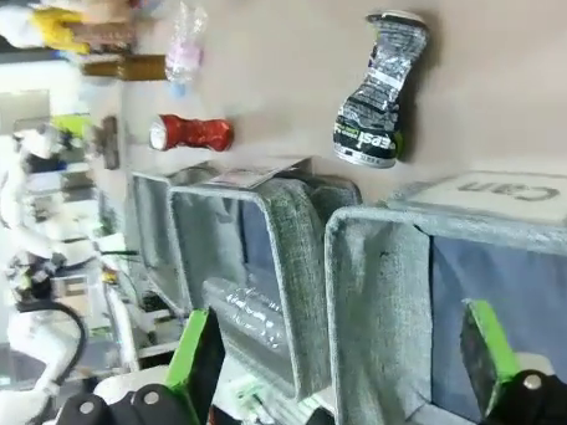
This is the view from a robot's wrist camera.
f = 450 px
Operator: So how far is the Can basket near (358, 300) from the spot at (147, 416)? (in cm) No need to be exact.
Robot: 29 cm
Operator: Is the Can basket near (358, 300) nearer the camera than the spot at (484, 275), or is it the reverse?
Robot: The spot at (484, 275)
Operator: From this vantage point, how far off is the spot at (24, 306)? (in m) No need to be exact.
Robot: 0.96 m
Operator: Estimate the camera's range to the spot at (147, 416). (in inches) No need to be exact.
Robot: 4 in
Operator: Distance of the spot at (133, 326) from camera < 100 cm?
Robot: No
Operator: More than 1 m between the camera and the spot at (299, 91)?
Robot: No
